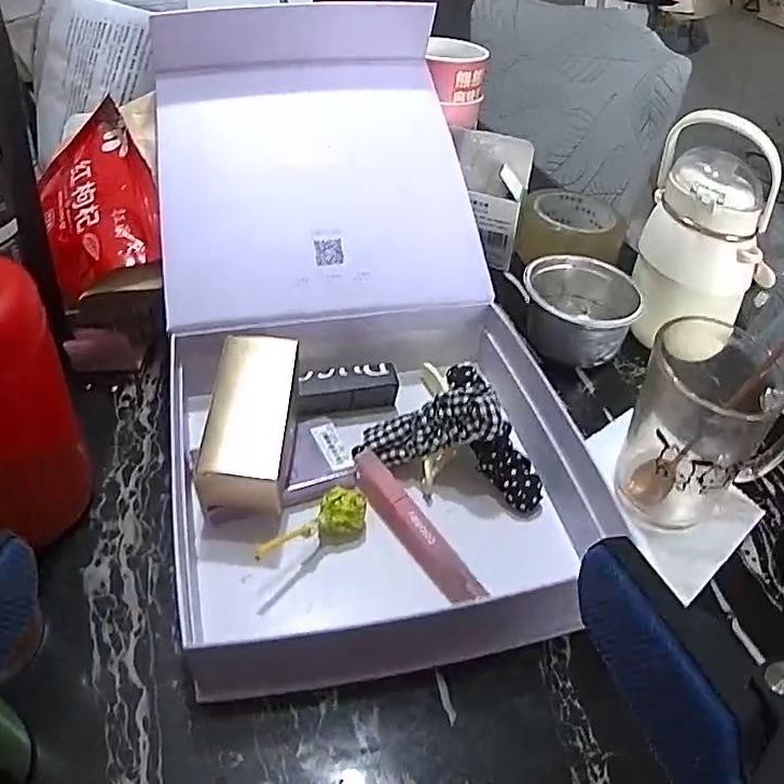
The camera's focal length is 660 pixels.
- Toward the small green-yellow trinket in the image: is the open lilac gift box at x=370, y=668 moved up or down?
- Up.
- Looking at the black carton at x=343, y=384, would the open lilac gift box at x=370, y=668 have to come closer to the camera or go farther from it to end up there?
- Farther.
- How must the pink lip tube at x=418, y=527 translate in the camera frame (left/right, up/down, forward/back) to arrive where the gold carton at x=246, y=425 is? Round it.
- Left: 9 cm / up: 6 cm / forward: 1 cm.
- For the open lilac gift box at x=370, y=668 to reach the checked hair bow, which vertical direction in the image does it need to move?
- Up.
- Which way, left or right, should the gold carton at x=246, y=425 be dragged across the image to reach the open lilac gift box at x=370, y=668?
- Right.
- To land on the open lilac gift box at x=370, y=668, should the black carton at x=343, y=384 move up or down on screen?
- Down.
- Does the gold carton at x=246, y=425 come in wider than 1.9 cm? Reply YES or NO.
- YES.
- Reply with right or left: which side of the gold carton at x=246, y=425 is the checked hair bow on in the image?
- Right.
